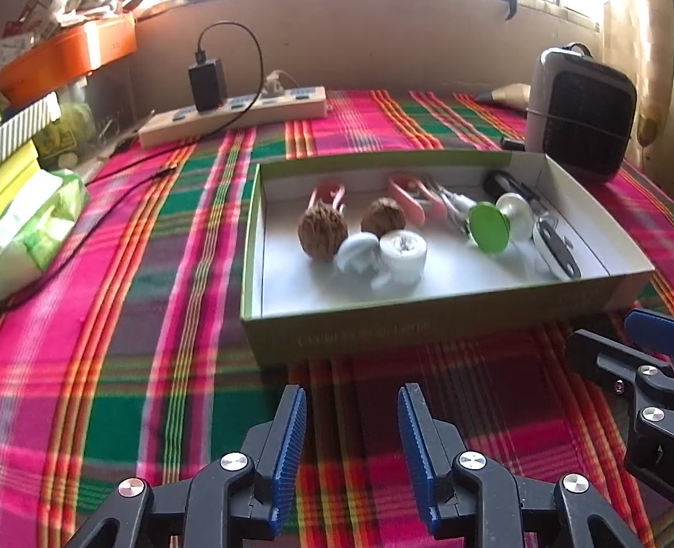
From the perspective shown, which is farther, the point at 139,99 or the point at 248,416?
the point at 139,99

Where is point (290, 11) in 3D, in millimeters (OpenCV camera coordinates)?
(-82, -447, 467)

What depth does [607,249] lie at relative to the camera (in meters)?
0.194

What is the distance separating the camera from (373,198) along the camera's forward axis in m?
0.257

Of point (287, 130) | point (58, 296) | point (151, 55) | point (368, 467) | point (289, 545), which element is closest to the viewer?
point (289, 545)

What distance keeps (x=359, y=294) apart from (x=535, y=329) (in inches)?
3.97

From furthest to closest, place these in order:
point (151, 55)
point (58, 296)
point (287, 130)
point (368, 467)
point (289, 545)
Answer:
point (151, 55) > point (287, 130) > point (58, 296) > point (368, 467) > point (289, 545)

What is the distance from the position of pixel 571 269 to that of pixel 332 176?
17.6 cm

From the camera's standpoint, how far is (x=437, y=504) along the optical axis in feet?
0.209

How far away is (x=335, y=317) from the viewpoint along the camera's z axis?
139 millimetres

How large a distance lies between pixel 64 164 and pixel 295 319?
52.6cm

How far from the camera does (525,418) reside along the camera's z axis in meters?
0.133

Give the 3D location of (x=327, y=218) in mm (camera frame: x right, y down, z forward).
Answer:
(-6, -32, 196)

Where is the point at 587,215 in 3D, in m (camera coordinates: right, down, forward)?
(0.188, -0.049, 0.213)

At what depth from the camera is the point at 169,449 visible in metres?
0.131

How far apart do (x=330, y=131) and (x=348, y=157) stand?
14.7cm

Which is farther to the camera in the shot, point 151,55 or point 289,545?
point 151,55

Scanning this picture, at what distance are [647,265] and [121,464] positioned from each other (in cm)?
31.6

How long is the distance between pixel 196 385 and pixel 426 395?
0.361ft

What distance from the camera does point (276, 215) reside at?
0.810 feet

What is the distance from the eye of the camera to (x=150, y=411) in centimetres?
14.4

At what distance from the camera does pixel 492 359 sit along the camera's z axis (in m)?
0.157

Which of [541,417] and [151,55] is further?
[151,55]
